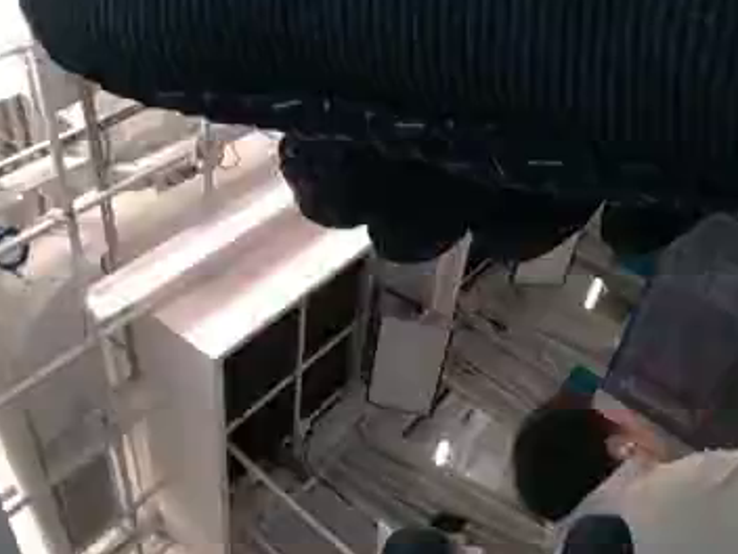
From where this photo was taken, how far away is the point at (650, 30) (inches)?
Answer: 2.2 inches
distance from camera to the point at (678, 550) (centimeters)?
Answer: 81.9 centimeters
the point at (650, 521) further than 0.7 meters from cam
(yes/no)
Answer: yes
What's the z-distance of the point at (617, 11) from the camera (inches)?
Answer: 2.2 inches
